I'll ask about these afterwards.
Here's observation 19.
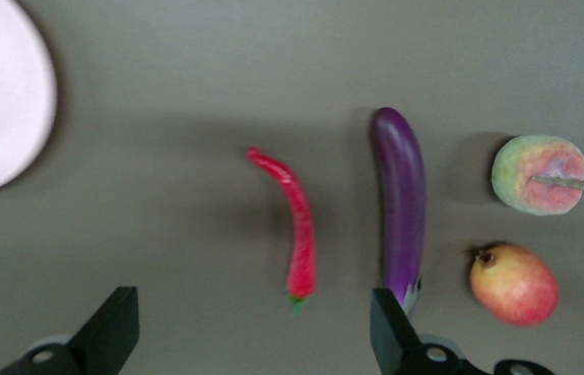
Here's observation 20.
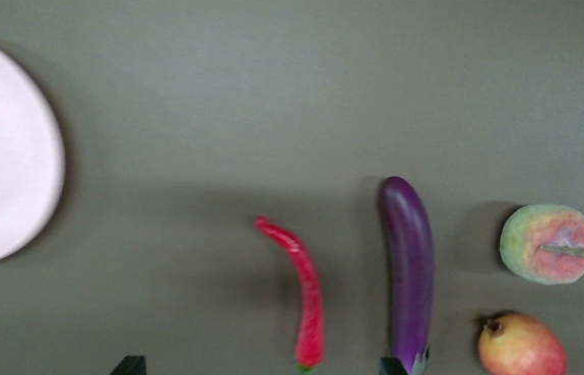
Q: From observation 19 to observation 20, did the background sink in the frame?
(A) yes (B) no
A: (A) yes
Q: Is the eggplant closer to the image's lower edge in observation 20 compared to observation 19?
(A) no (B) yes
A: (B) yes
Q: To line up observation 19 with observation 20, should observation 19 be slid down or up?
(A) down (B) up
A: (A) down
